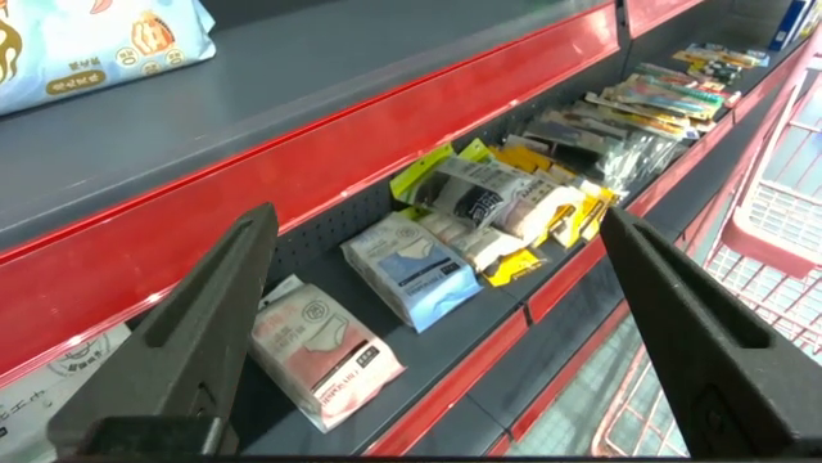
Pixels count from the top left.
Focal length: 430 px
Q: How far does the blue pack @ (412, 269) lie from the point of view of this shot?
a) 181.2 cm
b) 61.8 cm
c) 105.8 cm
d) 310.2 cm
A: b
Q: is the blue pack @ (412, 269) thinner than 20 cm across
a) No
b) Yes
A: b
